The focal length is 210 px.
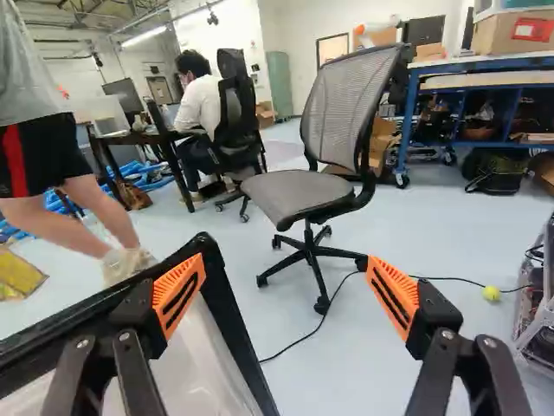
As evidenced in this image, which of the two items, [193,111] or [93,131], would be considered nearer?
[193,111]

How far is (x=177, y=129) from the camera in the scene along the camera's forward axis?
1521 mm

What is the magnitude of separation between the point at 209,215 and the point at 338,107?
1.532 metres

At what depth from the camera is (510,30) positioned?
117.7cm

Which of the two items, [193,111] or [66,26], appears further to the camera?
[66,26]

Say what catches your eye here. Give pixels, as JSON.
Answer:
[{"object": "gray mesh office chair", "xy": [295, 196]}]

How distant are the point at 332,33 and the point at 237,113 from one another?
551.7 centimetres

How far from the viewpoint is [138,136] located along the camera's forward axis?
1817 mm

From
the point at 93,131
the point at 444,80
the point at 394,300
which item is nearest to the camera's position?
the point at 394,300

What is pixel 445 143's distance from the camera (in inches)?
69.40

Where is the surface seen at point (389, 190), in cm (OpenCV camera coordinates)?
(99.4, -26.9, 200.2)

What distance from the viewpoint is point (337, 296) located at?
3.501 feet

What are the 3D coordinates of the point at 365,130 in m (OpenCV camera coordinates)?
(0.299, -0.332, 0.778)

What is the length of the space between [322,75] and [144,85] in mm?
8218

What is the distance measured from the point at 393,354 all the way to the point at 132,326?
3.261ft

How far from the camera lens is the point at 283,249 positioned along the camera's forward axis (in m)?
1.443

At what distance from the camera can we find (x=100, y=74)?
578.9 centimetres
